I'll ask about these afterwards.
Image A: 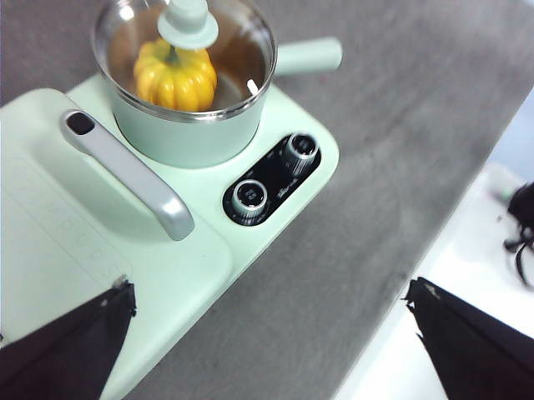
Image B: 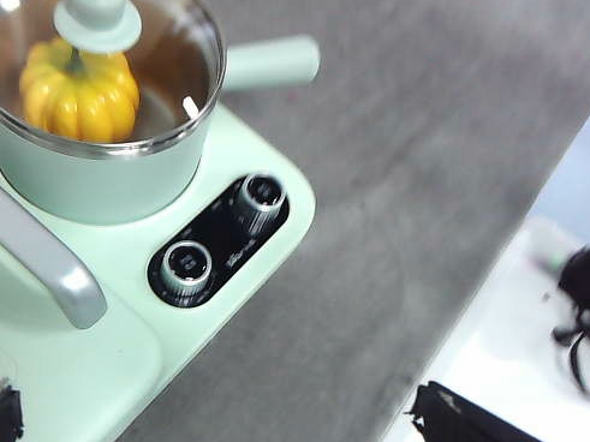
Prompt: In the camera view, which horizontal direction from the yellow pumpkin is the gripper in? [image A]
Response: Right.

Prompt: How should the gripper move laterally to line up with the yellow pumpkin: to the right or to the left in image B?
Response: Left.

